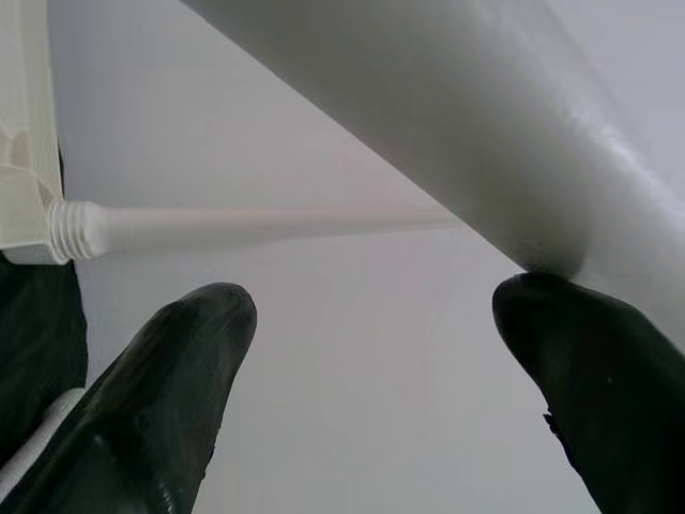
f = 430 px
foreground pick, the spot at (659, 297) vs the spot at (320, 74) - The spot at (320, 74).
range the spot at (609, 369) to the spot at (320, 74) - 6.4cm.
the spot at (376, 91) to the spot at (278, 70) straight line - 1.6cm.
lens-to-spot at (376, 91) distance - 6.9cm.
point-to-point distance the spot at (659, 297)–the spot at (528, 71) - 5.7cm.
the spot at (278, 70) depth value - 6.9cm.
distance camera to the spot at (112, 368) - 6.5cm.
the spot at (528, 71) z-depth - 6.5cm.
